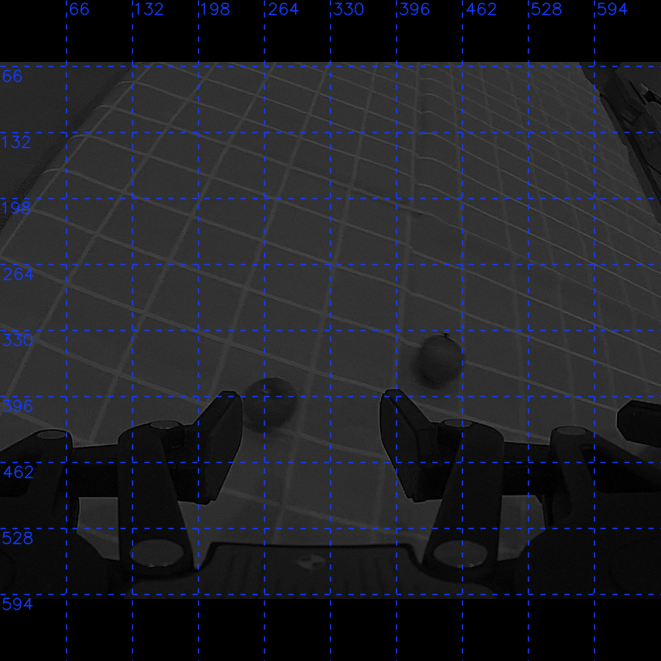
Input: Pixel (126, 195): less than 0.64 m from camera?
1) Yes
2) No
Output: 1
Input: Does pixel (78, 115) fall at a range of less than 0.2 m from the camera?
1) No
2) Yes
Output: 1
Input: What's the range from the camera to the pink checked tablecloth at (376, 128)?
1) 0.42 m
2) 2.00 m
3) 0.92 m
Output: 1
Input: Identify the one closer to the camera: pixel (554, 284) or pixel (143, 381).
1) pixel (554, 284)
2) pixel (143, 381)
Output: 2
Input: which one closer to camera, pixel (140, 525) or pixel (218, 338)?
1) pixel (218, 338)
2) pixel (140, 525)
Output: 2
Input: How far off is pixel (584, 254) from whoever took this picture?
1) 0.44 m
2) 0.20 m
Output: 1
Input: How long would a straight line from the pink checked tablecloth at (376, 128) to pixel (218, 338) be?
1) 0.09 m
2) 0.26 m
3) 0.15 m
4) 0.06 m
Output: 2
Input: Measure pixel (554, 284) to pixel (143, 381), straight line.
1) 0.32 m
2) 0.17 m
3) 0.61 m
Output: 1
